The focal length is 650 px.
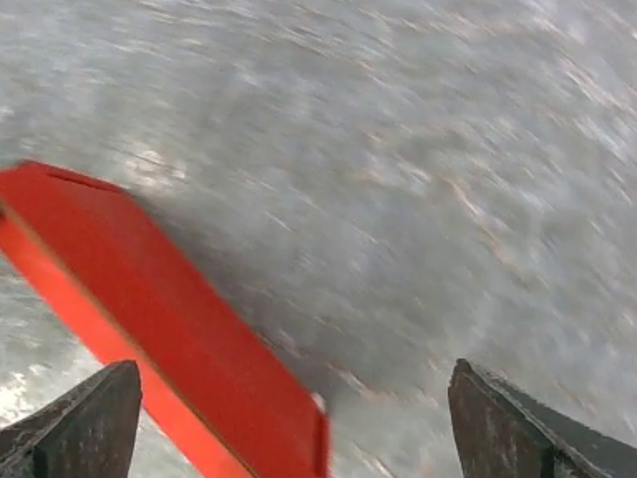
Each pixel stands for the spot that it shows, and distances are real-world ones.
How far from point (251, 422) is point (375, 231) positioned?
0.111 m

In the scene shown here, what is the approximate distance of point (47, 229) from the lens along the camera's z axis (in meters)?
0.170

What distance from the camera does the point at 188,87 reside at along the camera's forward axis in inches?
10.43

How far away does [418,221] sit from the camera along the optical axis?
26.4 centimetres

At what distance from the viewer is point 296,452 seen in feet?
0.614

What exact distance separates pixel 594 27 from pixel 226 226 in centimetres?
16.6

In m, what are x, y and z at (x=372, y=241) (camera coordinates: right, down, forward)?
(0.022, 0.001, 0.264)

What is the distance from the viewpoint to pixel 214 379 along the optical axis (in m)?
0.177

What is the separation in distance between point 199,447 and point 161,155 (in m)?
0.130

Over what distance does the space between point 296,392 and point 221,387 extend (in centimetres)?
7.1

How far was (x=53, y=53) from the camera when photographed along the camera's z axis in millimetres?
265

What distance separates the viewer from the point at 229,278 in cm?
26.3

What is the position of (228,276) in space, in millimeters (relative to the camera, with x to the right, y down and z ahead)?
(-37, 15, 263)

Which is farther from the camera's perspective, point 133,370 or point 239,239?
point 239,239

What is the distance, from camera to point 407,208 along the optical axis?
10.40 inches

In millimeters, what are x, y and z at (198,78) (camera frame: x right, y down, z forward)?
(-48, -64, 265)

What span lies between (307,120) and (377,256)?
0.201 ft

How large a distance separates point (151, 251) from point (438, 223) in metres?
0.114

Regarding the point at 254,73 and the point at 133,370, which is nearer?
the point at 133,370

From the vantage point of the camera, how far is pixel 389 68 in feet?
0.869

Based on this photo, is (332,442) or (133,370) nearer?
(133,370)
